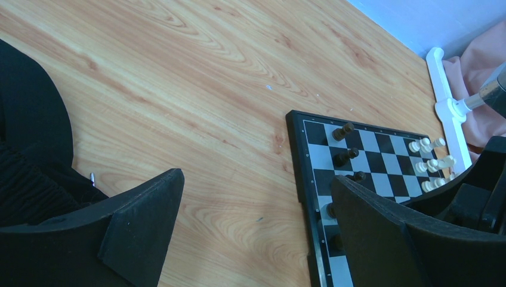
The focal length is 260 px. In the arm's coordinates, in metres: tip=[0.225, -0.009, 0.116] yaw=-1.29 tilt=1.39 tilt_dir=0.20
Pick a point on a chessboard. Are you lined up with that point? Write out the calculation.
Chessboard: at (385, 161)
Spot straight below the gripper: (205, 218)
Gap right in the picture ≈ 0.240 m
Gap up in the picture ≈ 0.104 m
Picture right, in the arm's axes = (cos(yaw), sin(yaw)) = (cos(-1.29), sin(-1.29)) = (0.277, -0.961)
Picture up, in the arm's axes = (-sin(yaw), cos(yaw)) = (0.961, 0.277)
Move = gap right × picture right + gap up × picture up = 0.240 × (0.277, -0.961) + 0.104 × (0.961, 0.277) = (0.166, -0.202) m
Target = tip + move = (0.225, -0.009) + (0.166, -0.202) = (0.391, -0.211) m
Distance to move = √(0.166² + (-0.202)²) = 0.261 m
Lined up (within 0.02 m)? 0.261 ≥ 0.02, so no
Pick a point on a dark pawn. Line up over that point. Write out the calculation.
Dark pawn: at (339, 133)
Spot straight below the gripper: (205, 218)
Gap right in the picture ≈ 0.151 m
Gap up in the picture ≈ 0.118 m
Picture right, in the arm's axes = (cos(yaw), sin(yaw)) = (cos(-1.29), sin(-1.29)) = (0.277, -0.961)
Picture up, in the arm's axes = (-sin(yaw), cos(yaw)) = (0.961, 0.277)
Move = gap right × picture right + gap up × picture up = 0.151 × (0.277, -0.961) + 0.118 × (0.961, 0.277) = (0.155, -0.112) m
Target = tip + move = (0.225, -0.009) + (0.155, -0.112) = (0.380, -0.121) m
Distance to move = √(0.155² + (-0.112)²) = 0.191 m
Already lined up (within 0.02 m)? 0.191 ≥ 0.02, so no
